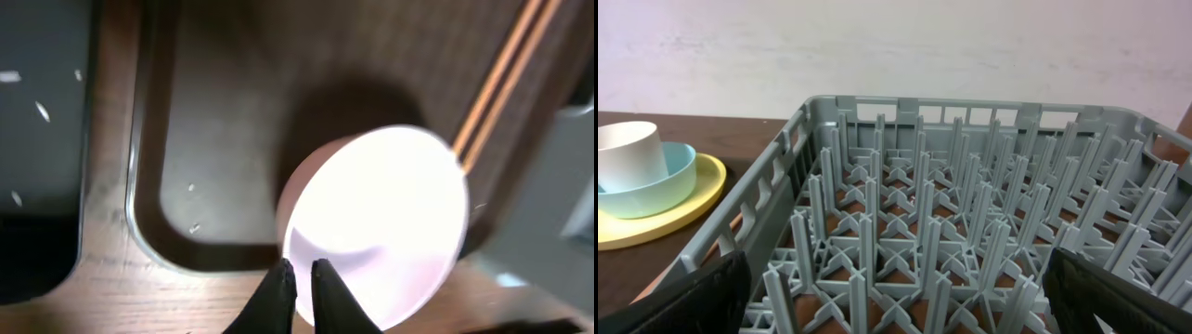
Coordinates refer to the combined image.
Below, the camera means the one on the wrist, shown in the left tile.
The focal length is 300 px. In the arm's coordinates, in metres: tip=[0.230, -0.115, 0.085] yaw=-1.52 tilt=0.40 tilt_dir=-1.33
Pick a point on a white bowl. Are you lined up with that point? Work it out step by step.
White bowl: pixel (381, 223)
Spot straight below the gripper: (236, 168)
Gap right in the image ≈ 0.100 m
Gap up in the image ≈ -0.054 m
Image right, in the arm's axes = (cos(yaw), sin(yaw)) = (cos(-1.52), sin(-1.52)) = (0.051, -0.999)
Image up, in the arm's axes = (-sin(yaw), cos(yaw)) = (0.999, 0.051)
Move = gap right * image right + gap up * image up = 0.100 * (0.051, -0.999) + (-0.054) * (0.999, 0.051) = (-0.049, -0.103) m
New position = tip + move = (0.230, -0.115) + (-0.049, -0.103) = (0.181, -0.218) m
Length of the move = sqrt((-0.049)^2 + (-0.103)^2) = 0.114 m
Lined up (within 0.02 m)? 0.114 >= 0.02, so no
